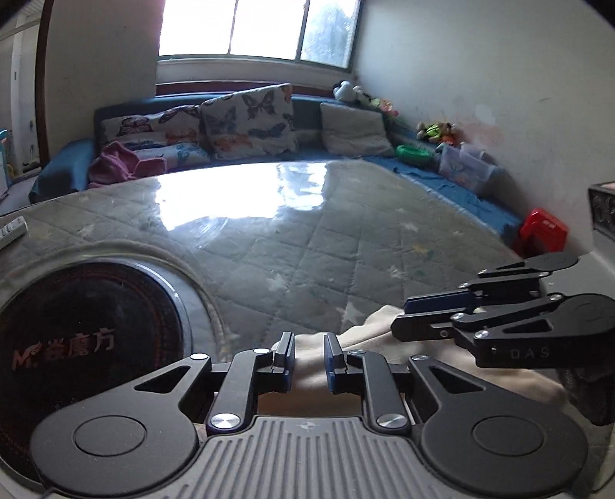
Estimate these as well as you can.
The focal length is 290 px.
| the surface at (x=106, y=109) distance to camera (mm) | 1147 |
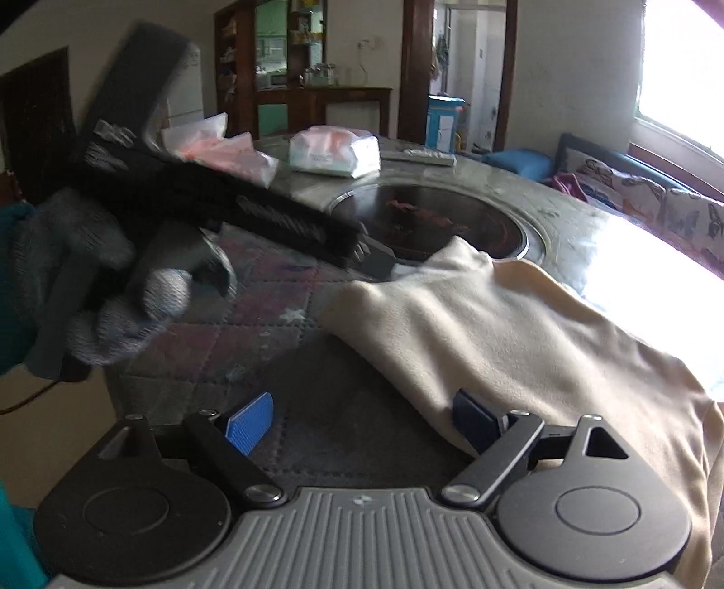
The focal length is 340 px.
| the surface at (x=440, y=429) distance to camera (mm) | 150 |
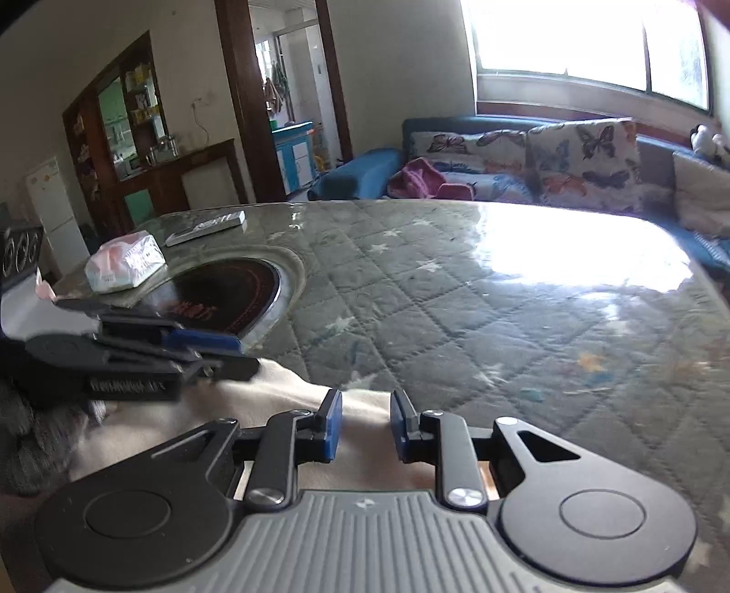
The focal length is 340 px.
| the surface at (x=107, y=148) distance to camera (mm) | 2926 |
